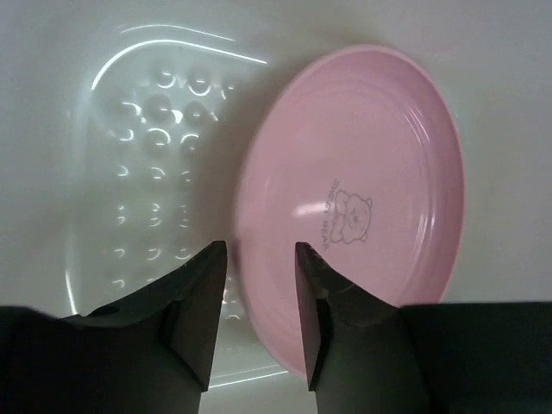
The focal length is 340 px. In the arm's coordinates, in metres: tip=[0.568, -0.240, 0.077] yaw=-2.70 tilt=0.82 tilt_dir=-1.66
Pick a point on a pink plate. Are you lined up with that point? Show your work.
Pink plate: pixel (354, 166)
Where the gripper would land, going straight down: (235, 230)
Offset right in the picture ≈ 0.089 m
Offset up in the picture ≈ 0.030 m
Picture right, in the arm's axes = (cos(yaw), sin(yaw)) = (cos(-2.70), sin(-2.70)) = (-0.904, -0.427)
Picture up, in the arm's axes = (-sin(yaw), cos(yaw)) = (0.427, -0.904)
Move = offset right × picture right + offset up × picture up = 0.089 × (-0.904, -0.427) + 0.030 × (0.427, -0.904) = (-0.068, -0.065) m
Goal = tip + move = (0.568, -0.240) + (-0.068, -0.065) = (0.500, -0.305) m
Length of the move = √((-0.068)² + (-0.065)²) = 0.094 m
Lined up (within 0.02 m)? 0.094 ≥ 0.02, so no
